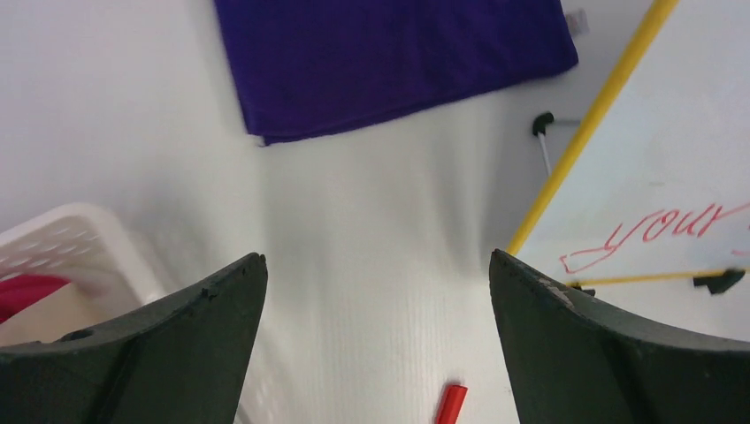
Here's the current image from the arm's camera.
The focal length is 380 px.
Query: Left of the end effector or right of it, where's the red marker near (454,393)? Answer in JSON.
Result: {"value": "right"}
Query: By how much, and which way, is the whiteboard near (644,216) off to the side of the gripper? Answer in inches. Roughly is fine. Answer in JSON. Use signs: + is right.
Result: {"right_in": 7}
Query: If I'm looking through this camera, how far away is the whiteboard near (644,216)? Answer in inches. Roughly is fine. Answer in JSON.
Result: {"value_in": 10}
